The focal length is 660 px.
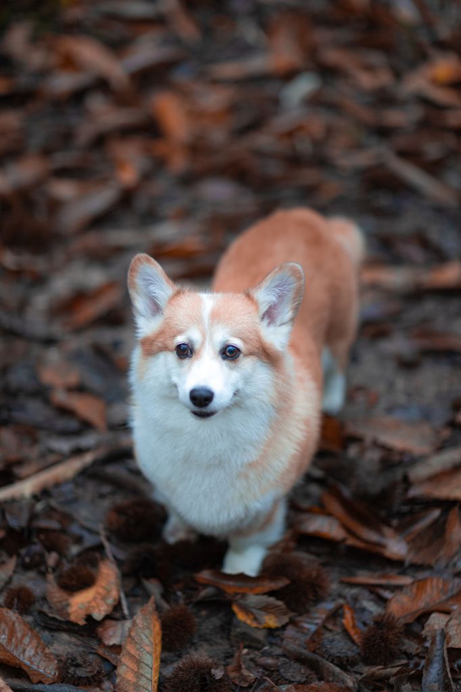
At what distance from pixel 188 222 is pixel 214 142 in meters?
1.01

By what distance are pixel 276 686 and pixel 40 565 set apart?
1183 millimetres

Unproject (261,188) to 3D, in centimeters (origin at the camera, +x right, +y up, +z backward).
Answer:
(26, 135, -561)

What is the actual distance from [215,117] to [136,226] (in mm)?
1394

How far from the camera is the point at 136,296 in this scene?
282 centimetres

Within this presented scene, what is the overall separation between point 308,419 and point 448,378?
4.72 feet

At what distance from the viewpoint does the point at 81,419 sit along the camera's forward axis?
3.71m

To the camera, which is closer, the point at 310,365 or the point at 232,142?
the point at 310,365

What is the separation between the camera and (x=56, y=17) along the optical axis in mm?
6105

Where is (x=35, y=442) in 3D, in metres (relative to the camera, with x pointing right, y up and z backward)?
(-1.06, -0.52, -3.55)

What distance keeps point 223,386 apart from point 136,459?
0.94m

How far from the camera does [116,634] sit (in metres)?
2.69

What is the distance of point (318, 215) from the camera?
4047mm

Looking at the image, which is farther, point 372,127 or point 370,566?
point 372,127

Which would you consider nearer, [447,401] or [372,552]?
[372,552]

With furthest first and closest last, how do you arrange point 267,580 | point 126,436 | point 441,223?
point 441,223
point 126,436
point 267,580

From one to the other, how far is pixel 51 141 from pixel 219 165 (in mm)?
1487

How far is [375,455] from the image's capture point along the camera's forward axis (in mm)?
3576

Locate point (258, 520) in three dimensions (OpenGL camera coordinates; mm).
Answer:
(125, -775, -2922)

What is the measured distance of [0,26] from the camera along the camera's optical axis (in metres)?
5.95

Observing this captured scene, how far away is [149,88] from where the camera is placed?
6.12m

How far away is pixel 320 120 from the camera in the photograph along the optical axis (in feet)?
19.6

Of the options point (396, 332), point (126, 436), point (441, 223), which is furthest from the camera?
point (441, 223)
